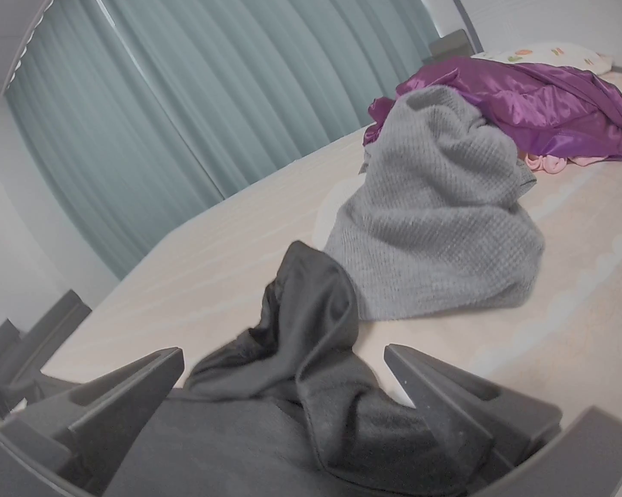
The spot at (209, 39) or the spot at (330, 156): which one is nearer the camera?
The spot at (330, 156).

In this picture, how far from the camera is the spot at (459, 124)?
12.8 centimetres.

the camera and the spot at (351, 199) more than 30 centimetres apart?
No.

The spot at (147, 114) closer than 190 centimetres to the lens?
Yes.

Who's farther from the camera here, the spot at (259, 202) or the spot at (327, 267)?
The spot at (259, 202).

